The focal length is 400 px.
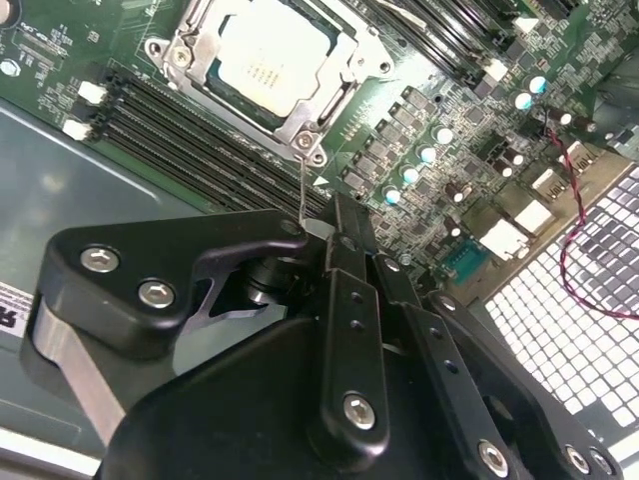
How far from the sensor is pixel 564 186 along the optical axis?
0.214 metres

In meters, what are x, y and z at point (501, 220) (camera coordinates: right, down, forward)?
(0.097, -0.009, 0.207)

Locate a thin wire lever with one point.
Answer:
[302, 191]

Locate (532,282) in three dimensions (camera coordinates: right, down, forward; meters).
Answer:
(0.111, 0.023, 0.204)

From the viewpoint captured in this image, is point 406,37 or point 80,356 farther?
point 406,37

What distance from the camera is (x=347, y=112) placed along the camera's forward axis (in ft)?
0.676

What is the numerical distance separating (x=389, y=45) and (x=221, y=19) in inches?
3.16

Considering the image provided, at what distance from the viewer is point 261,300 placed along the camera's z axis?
110mm

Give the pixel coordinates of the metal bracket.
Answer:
(305,129)

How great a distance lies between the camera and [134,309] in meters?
0.065

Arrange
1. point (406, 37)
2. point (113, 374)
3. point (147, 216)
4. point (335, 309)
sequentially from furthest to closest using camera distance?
point (147, 216)
point (406, 37)
point (335, 309)
point (113, 374)

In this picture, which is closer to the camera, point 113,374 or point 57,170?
point 113,374

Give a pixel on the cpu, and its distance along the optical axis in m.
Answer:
[268,62], 0.185 m

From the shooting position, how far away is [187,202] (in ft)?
0.744

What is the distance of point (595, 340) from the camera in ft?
0.533

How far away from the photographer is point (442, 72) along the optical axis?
19.8cm

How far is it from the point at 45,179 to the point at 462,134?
0.225 meters

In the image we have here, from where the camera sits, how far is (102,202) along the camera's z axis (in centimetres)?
21.1

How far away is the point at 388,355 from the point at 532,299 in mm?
143

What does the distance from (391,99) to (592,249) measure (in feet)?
0.396
